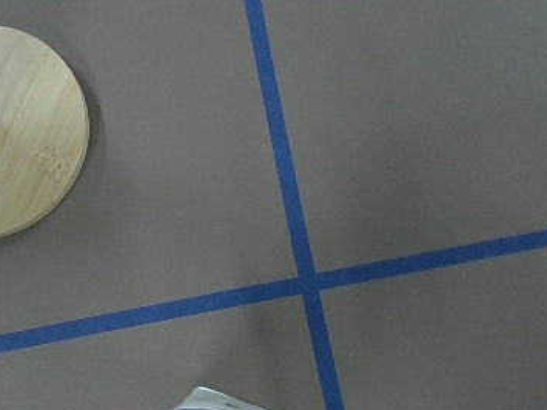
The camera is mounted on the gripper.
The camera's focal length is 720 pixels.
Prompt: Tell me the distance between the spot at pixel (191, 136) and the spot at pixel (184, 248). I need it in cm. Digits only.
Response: 6.7

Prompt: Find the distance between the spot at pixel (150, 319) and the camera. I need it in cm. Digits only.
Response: 40.6

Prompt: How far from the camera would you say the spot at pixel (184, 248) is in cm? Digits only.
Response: 41.3

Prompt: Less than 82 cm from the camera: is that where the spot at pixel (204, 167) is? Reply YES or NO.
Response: YES

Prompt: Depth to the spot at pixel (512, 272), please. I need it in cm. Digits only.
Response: 41.2

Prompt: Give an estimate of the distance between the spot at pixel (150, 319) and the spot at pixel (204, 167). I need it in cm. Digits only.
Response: 9.4

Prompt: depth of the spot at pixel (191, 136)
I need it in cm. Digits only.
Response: 42.5

